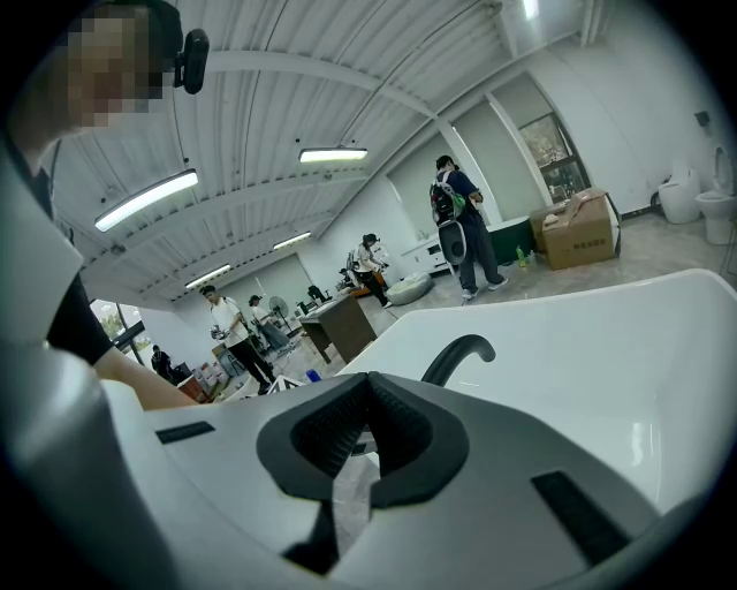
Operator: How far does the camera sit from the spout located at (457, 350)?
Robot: 0.18 metres
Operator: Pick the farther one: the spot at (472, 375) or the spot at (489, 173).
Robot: the spot at (489, 173)
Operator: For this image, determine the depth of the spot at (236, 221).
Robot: 2.72 metres
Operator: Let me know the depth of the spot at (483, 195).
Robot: 2.50 metres
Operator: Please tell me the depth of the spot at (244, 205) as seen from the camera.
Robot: 2.47 metres
